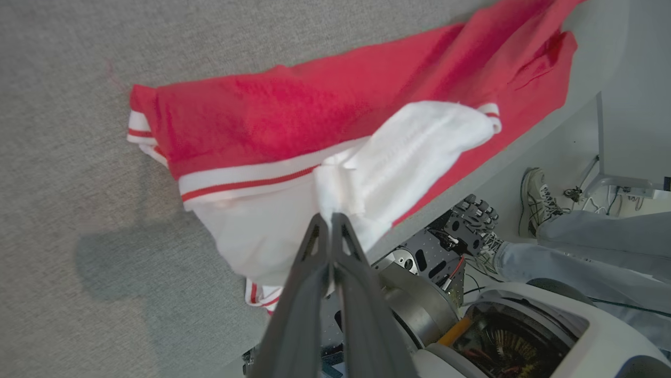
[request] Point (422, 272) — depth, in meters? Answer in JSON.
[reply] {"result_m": 0.660}
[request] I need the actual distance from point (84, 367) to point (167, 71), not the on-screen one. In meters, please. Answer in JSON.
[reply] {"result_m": 0.195}
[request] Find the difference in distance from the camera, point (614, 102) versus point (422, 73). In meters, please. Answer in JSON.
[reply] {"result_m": 0.806}
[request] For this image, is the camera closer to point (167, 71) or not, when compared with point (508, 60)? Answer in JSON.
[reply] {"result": true}
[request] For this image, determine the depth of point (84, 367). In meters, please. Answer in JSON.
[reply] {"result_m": 0.161}
